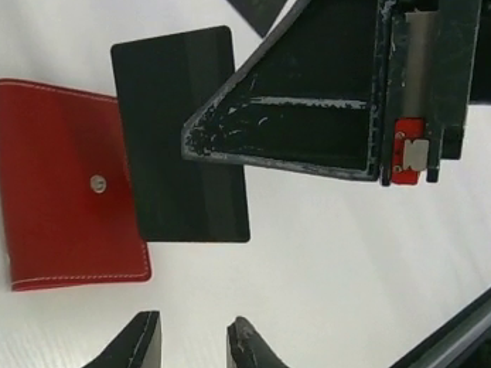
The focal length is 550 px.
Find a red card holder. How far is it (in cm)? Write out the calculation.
Location: (71, 231)
Endpoints: (57, 87), (81, 283)
Span in pixels = sqrt((81 - 57)^2 + (283 - 87)^2) = 197 px
Actual span: about 10.3 cm
Distance = focal length * actual span / span in pixels = 550 * 10.3 / 197 = 28.8 cm
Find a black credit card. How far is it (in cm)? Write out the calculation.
Location: (166, 75)
Endpoints: (170, 36), (191, 240)
Span in pixels = sqrt((191 - 170)^2 + (240 - 36)^2) = 205 px
Actual span: about 8.2 cm
Distance = focal length * actual span / span in pixels = 550 * 8.2 / 205 = 22.0 cm
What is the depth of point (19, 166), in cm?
26.8
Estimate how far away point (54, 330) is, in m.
0.28
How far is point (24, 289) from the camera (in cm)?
26.1
